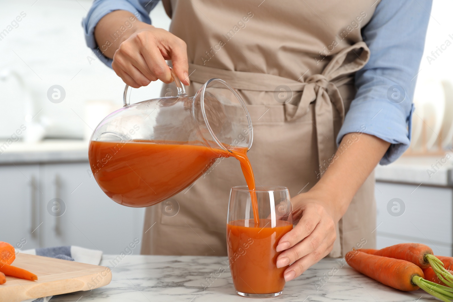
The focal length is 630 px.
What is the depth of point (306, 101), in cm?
106.8
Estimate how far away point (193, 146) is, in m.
0.82
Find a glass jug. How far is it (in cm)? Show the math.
Location: (167, 141)
Endpoints: (94, 175), (244, 106)
Apparent size = sqrt((244 - 94)^2 + (175 - 106)^2) = 165 px
Actual size ≈ 21.9 cm
Distance from the camera = focal length * actual size / apparent size = 630 * 21.9 / 165 = 83.6 cm
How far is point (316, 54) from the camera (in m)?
1.10
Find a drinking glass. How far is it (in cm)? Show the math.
Location: (257, 239)
Endpoints: (254, 297), (260, 185)
Apparent size = sqrt((260 - 254)^2 + (297 - 185)^2) = 112 px
Actual size ≈ 14.3 cm
Distance from the camera = focal length * actual size / apparent size = 630 * 14.3 / 112 = 80.4 cm
